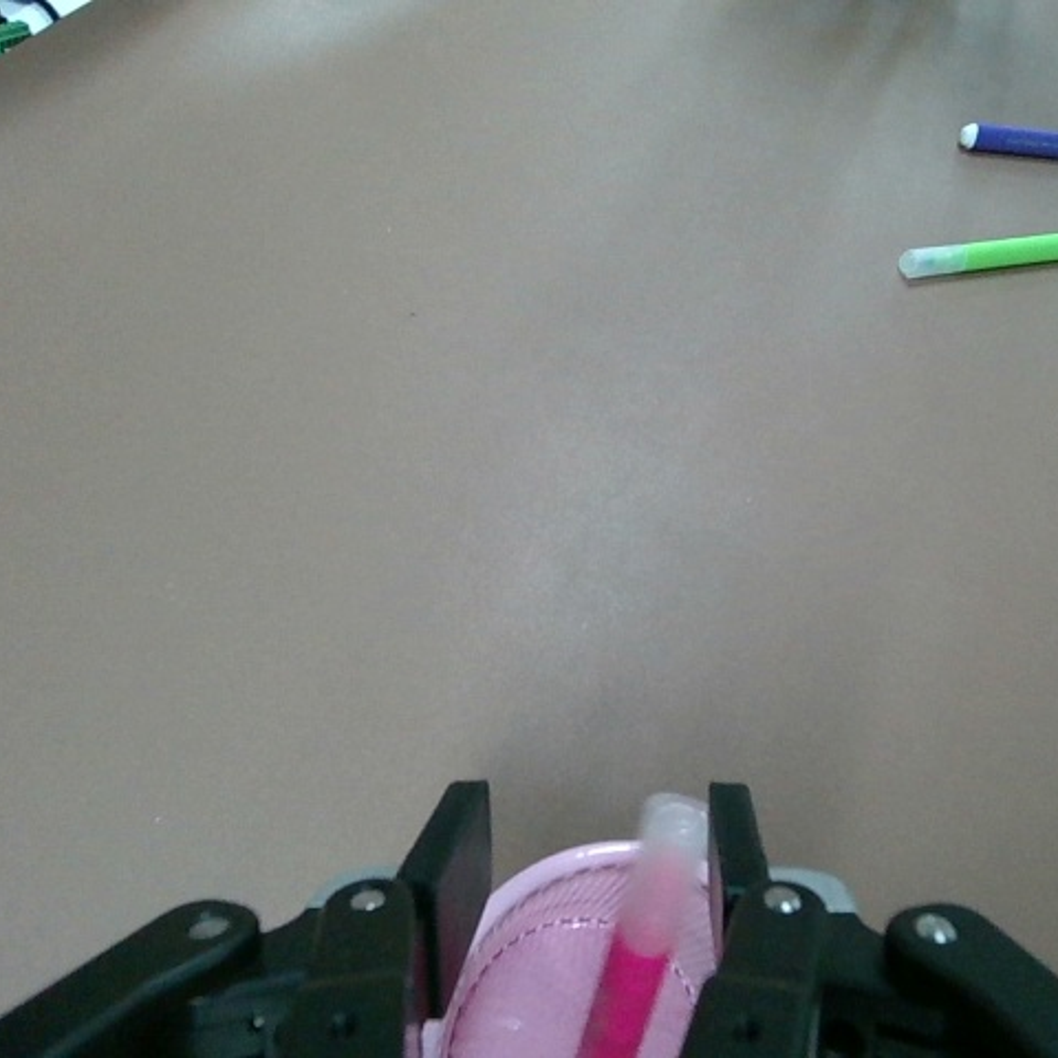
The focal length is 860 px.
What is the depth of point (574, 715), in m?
0.315
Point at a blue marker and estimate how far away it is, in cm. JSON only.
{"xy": [979, 137], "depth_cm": 55.5}
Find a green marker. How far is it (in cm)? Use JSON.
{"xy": [924, 263], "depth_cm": 47.7}
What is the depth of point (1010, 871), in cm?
31.3
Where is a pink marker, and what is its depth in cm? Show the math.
Location: (671, 860)
Edge pixels: (617, 923), (674, 938)
Apparent size = √((674 − 617)² + (938 − 923)²) = 59 px
Physical size ≈ 1.4 cm
Depth = focal length × physical size / apparent size = 860 × 1.4 / 59 = 20.4 cm
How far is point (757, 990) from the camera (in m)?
0.091
